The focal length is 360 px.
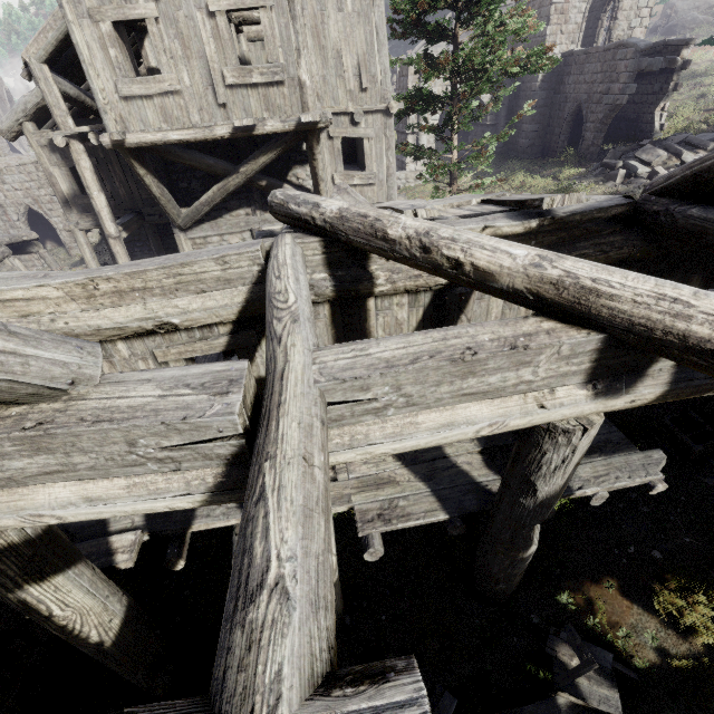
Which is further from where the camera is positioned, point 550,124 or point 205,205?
point 550,124

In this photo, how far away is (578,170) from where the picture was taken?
721 inches

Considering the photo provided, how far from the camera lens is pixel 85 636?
11.9ft

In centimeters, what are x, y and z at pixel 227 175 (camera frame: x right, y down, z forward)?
(-363, -507, 998)

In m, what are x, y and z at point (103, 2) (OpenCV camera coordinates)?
(-5.12, -7.15, 7.21)

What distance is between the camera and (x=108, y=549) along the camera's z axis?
4.46 meters

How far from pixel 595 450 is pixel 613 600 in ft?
6.50

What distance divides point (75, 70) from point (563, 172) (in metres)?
21.2

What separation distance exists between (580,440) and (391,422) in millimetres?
1680

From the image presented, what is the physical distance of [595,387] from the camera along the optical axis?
260 centimetres

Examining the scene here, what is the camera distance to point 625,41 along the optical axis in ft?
53.4

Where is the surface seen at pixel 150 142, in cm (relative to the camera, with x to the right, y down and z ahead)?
(-490, -509, 846)

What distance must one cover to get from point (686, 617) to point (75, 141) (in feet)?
53.7

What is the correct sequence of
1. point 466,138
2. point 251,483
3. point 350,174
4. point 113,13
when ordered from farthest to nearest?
point 466,138 > point 350,174 > point 113,13 > point 251,483

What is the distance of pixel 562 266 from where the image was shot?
243 cm

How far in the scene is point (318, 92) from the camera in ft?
33.3

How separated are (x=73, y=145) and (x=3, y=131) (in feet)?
13.2

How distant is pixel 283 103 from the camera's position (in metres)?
8.38

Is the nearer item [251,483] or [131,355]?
[251,483]

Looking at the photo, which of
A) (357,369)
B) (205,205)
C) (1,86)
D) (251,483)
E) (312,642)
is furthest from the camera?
(1,86)

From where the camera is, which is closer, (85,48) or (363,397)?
(363,397)

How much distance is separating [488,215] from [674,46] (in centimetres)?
2292

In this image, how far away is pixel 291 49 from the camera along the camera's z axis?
7.87 meters
